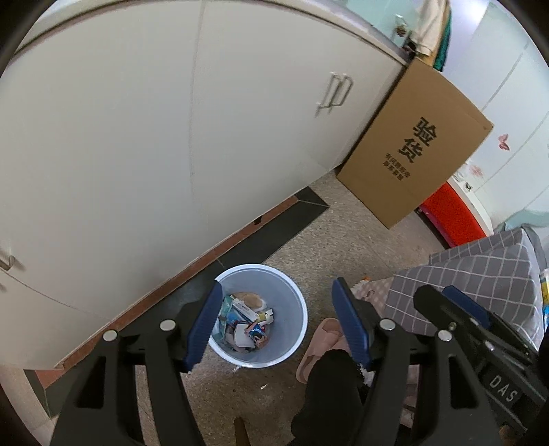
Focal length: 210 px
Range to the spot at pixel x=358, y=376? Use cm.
33 centimeters.

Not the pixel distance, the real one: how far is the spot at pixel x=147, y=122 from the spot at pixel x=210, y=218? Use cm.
34 centimeters.

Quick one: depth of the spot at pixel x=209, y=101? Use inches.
10 inches.

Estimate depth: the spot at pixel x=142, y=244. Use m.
0.37 meters.

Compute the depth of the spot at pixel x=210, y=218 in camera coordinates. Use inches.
20 inches.

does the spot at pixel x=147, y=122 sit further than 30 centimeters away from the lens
No.

